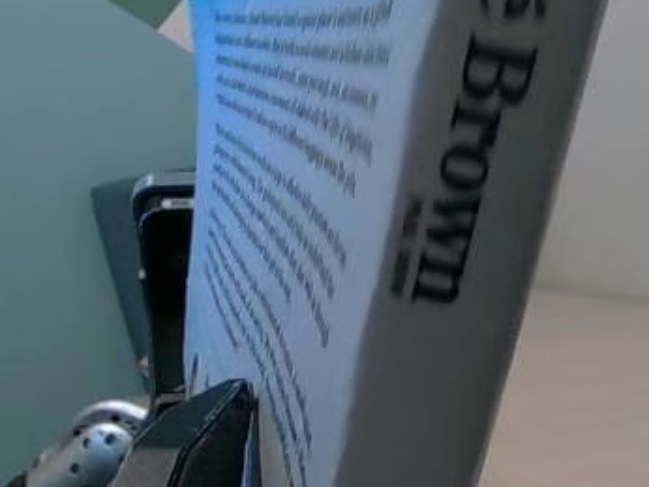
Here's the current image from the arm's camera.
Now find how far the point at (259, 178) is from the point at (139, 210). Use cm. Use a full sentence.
The direct distance between the point at (139, 210) and the point at (259, 178) works out to 13.3 cm.

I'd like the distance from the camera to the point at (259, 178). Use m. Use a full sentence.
The point at (259, 178) appears at a camera distance of 0.129 m.

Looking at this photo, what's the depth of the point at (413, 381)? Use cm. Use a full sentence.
From where the picture was taken, the point at (413, 381) is about 7.4 cm away.

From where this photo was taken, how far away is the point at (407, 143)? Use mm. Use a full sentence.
The point at (407, 143) has a depth from the camera of 69 mm.

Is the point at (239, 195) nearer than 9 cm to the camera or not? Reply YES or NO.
NO.

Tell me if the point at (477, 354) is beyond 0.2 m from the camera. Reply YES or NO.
NO.

